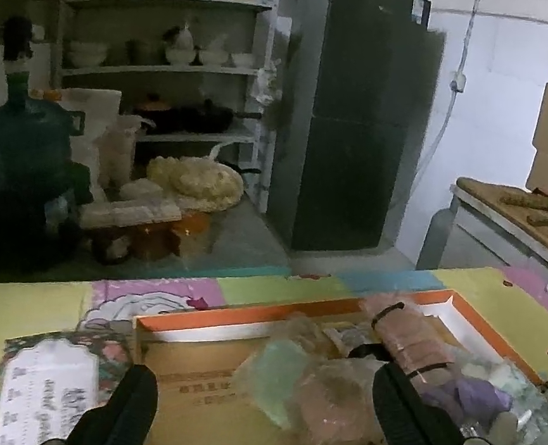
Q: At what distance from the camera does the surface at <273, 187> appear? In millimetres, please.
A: 2271 millimetres or so.
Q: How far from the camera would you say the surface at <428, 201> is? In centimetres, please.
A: The camera is 209.3 centimetres from the surface at <428, 201>.
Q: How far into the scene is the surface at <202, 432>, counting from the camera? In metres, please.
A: It's roughly 0.214 metres from the lens.
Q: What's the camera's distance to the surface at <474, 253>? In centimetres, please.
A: Roughly 112.8 centimetres from the viewpoint.
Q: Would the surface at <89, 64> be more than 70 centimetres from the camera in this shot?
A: yes
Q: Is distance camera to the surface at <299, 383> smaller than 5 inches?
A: no
